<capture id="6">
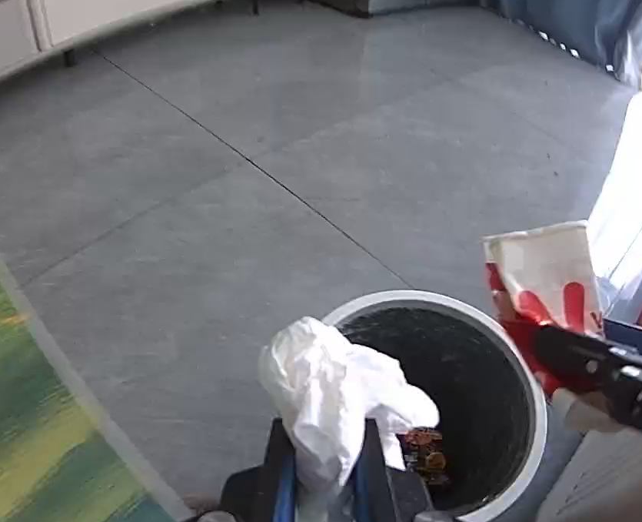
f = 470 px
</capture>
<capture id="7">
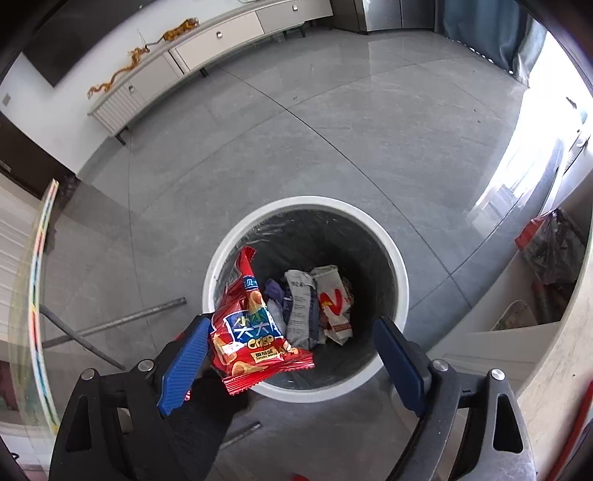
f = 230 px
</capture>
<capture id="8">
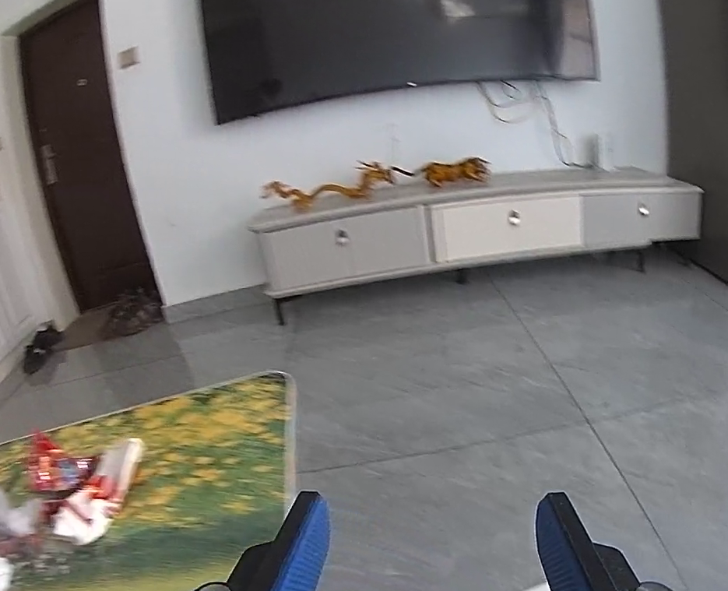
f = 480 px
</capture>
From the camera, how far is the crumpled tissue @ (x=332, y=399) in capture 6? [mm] 102 mm
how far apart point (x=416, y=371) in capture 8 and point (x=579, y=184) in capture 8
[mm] 987 mm
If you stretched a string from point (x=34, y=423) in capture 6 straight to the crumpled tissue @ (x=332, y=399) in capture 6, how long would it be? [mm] 147 mm
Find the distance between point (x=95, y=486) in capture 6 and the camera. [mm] 153 mm
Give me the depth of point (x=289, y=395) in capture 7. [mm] 213 mm
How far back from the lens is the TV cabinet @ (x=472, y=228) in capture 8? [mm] 1724 mm
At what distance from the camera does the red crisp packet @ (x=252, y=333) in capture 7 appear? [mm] 112 mm
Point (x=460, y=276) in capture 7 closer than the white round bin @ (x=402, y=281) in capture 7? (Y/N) N
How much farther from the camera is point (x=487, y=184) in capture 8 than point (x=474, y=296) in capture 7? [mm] 1346 mm
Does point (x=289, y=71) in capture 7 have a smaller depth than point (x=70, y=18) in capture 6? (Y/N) Y
